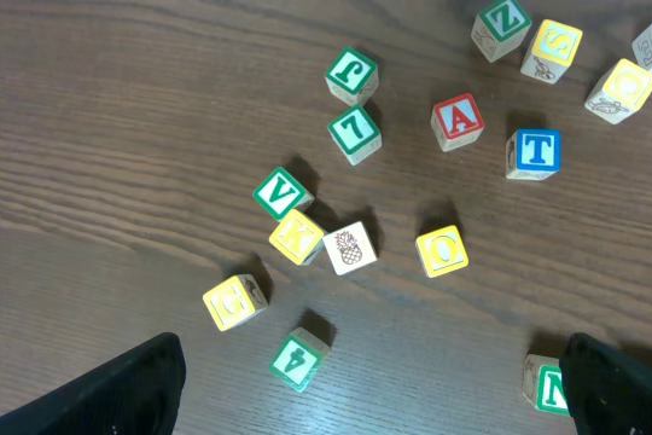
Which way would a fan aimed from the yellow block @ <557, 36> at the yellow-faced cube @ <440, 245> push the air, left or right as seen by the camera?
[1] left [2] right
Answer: [1]
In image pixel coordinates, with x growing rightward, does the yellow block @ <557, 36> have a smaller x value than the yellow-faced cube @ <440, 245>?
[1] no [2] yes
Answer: [1]
